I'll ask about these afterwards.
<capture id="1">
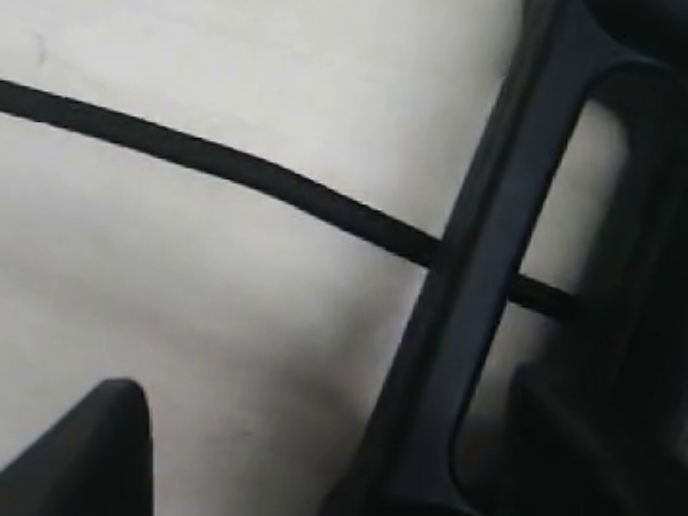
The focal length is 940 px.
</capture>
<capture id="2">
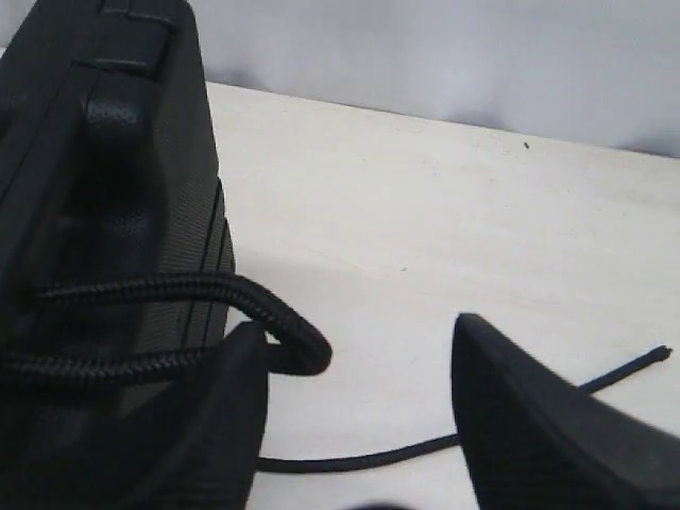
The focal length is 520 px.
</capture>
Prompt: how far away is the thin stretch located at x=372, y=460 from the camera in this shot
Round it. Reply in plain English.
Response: It's about 31 cm away.

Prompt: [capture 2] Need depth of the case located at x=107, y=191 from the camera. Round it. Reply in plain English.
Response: Roughly 17 cm.

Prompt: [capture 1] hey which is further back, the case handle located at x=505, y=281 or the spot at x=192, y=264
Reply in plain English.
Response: The spot at x=192, y=264 is deeper.

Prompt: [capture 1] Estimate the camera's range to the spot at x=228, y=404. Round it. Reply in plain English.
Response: It's about 22 cm away.

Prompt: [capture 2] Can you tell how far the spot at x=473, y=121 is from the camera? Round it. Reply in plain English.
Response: It's roughly 49 cm from the lens.

